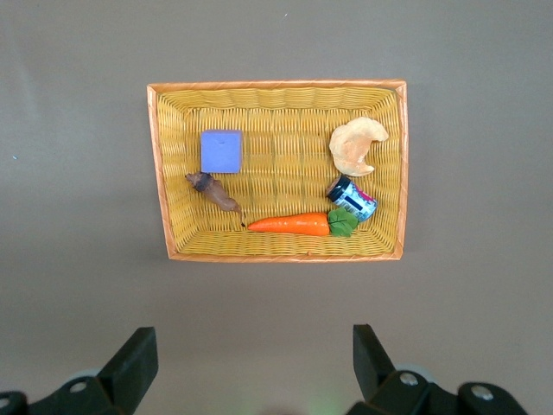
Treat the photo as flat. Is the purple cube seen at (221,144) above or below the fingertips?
above
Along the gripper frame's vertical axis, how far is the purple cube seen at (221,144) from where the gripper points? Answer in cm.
11.7 cm up
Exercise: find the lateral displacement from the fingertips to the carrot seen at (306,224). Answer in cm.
6.1 cm to the right
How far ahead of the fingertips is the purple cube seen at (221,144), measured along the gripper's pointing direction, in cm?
37.1 cm
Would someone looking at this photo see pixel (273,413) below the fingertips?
yes
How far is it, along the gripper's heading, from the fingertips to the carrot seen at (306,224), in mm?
404 mm
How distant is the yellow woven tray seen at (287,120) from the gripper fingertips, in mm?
447 mm
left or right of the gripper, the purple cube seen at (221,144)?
left
